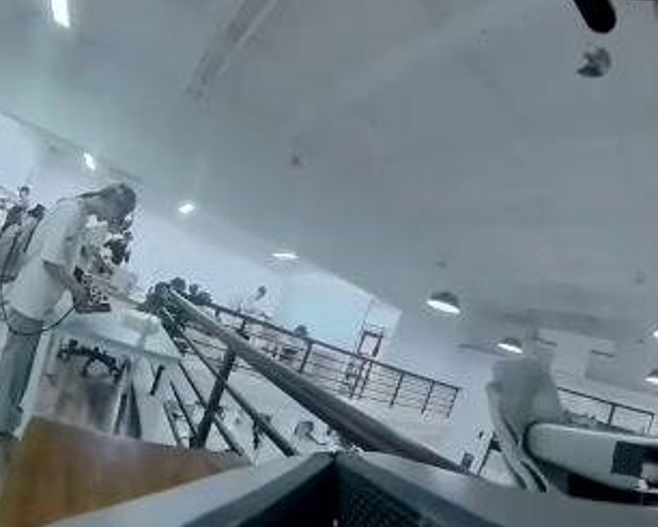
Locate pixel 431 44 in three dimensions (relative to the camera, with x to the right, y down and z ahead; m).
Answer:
(0.810, -1.780, 2.340)

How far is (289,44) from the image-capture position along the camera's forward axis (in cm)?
272.6

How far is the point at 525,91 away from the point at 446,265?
12.763ft

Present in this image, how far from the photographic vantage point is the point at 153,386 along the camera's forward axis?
2.514 meters

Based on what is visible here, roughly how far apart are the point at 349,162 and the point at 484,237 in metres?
2.322

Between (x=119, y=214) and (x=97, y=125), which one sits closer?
(x=119, y=214)

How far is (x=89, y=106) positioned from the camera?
10.117 feet

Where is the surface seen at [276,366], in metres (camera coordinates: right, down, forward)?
(-0.194, 0.376, 1.140)

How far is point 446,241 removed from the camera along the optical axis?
17.154 feet

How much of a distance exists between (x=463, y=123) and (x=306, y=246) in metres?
2.699

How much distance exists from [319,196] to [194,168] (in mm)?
1752

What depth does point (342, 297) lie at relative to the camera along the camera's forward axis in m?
5.568

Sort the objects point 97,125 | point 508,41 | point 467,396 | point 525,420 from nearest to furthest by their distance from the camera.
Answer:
point 525,420 → point 508,41 → point 97,125 → point 467,396

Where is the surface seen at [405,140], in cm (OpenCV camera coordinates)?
(84.3, -137.6, 351.5)

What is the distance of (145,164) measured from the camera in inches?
140.65

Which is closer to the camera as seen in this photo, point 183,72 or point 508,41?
point 508,41

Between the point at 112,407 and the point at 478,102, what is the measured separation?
158.69 inches

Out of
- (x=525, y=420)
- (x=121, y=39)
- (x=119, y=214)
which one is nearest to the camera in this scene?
(x=525, y=420)

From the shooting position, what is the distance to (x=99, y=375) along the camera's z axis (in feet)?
8.422

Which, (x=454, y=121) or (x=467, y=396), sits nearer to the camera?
(x=454, y=121)

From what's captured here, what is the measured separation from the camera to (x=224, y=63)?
118.45 inches

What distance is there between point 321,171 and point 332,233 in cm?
94.1

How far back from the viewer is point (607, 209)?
3042 millimetres
